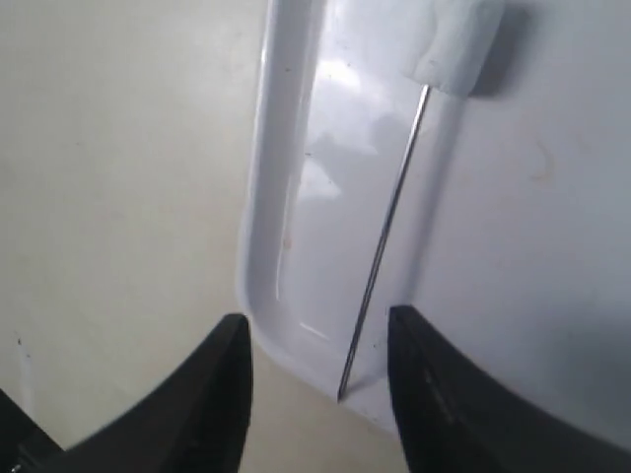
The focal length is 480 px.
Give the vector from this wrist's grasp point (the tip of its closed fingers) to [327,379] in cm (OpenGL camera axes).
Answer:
(0.4, -3.0, -6.9)

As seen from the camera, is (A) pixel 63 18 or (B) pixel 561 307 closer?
(B) pixel 561 307

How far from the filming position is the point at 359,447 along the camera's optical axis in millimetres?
194

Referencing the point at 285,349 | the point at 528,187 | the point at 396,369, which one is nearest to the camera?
the point at 396,369

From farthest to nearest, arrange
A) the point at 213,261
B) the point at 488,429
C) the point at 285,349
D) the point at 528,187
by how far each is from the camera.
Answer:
the point at 213,261, the point at 285,349, the point at 528,187, the point at 488,429

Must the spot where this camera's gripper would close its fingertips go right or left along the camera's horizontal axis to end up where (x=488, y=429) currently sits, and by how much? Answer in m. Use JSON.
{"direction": "right", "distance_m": 0.023}

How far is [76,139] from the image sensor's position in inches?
10.70

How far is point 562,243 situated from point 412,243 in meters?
0.044

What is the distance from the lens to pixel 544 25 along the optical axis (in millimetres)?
127

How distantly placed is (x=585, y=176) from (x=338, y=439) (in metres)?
0.138

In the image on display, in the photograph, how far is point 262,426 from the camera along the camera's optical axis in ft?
0.744

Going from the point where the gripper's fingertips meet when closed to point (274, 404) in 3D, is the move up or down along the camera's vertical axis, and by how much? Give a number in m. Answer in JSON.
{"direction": "down", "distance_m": 0.051}

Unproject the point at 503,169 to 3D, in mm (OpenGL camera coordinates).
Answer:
(54, 13, -139)

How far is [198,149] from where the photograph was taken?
215 mm

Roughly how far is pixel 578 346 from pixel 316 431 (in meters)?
0.114

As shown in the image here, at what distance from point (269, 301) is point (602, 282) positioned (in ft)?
0.401

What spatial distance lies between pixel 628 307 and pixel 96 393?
31.0cm

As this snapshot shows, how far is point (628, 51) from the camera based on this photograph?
0.386 ft

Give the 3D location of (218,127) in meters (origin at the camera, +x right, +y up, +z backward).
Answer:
(-0.040, 0.038, -0.205)

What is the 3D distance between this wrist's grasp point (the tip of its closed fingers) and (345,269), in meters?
0.061

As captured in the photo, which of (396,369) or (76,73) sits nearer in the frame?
(396,369)

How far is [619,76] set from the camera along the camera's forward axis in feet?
0.393

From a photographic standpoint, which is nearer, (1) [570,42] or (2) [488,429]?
(2) [488,429]

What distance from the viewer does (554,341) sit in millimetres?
140

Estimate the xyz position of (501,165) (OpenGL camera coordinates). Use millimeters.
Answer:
(53, 15, -139)

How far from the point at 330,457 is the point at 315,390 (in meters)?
0.029

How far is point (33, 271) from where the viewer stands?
0.338 m
